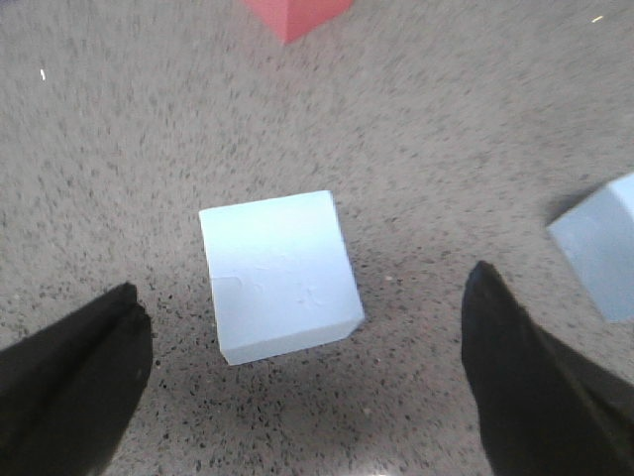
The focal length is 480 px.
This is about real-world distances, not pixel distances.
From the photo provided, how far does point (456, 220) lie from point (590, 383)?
21.8 cm

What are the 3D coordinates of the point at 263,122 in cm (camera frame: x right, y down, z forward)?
(-3.4, -5.8, 30.0)

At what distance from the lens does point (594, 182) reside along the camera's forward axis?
12.01 inches

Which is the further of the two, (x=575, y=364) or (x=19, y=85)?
(x=19, y=85)

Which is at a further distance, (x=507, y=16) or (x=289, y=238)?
(x=507, y=16)

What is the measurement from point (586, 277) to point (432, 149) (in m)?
0.11

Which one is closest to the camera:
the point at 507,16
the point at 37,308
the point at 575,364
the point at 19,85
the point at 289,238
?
the point at 575,364

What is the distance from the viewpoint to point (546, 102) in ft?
1.07

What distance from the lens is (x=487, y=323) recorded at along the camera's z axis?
0.312ft

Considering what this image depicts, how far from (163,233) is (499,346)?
0.692 ft

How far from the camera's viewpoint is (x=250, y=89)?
0.31 metres

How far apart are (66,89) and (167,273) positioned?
0.14 meters

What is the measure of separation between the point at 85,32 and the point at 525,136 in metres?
0.29

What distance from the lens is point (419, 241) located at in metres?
0.28

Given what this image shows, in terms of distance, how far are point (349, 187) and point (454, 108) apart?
0.09 metres

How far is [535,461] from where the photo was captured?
77mm

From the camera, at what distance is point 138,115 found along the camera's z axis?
0.29 metres

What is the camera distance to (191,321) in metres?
0.25

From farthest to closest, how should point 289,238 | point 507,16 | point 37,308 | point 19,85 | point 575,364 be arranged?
point 507,16
point 19,85
point 37,308
point 289,238
point 575,364

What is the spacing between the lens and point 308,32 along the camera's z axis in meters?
0.33

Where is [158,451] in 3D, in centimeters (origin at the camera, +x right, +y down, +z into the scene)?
(-7.2, 10.7, 22.4)

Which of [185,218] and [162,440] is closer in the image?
[162,440]

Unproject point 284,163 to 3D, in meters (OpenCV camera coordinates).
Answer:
(-0.020, -0.032, 0.290)
